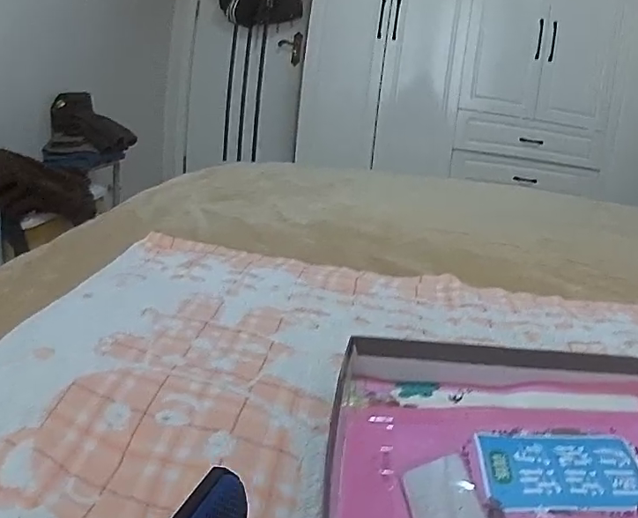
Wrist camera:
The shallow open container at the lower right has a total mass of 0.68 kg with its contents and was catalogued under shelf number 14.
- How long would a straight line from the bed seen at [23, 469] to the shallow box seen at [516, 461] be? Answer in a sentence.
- It's about 334 millimetres.
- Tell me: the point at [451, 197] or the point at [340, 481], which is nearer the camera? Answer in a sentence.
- That's the point at [340, 481].
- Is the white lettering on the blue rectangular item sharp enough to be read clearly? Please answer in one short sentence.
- No, the lettering is too blurred to be read clearly.
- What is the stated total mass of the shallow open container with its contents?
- 0.68 kg
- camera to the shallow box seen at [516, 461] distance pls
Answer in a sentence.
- I'd say 328 millimetres.
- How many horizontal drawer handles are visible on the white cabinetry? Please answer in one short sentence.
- Two horizontal drawer handles are visible.
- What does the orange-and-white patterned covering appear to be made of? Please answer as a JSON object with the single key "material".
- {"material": "fabric"}
